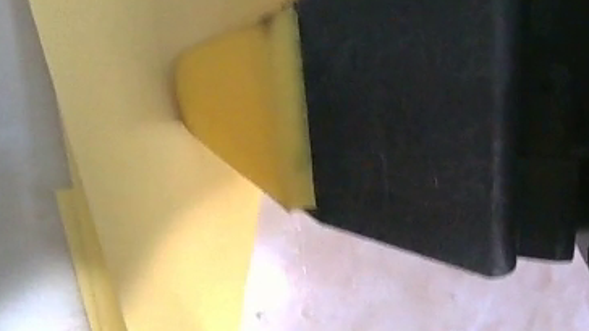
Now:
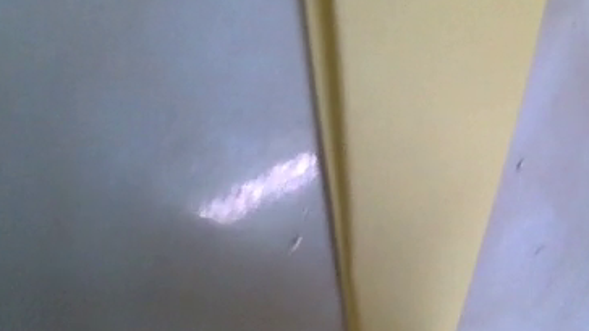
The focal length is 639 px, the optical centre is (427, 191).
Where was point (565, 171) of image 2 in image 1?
[305, 315]
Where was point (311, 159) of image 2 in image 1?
out of view
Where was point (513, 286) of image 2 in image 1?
out of view
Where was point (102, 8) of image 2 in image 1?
out of view
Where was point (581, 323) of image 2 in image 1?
out of view
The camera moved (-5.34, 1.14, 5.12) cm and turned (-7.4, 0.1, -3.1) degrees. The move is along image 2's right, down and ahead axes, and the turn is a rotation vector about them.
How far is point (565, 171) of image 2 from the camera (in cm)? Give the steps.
Match in image 1: (305, 315)
Lens distortion: small
Corrected for the turn = (305, 315) rotated by (7.4, -0.1, 3.1) degrees = (302, 224)
Parallax in x = 302 - 565 = -263 px
Pixels from centre = 302 - 427 = -125 px
Depth = (focal length * move right - pixels from centre * move ahead) / parallax = (639 * (-5.34) - (-125) * 5.12) / (-263) = (-3412.26 - (-640)) / (-263) = -2772.26 / (-263) = 10.5 cm
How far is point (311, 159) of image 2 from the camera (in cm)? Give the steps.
Match in image 1: out of view, so can't triangulate
Estimated depth: about 7.0 cm
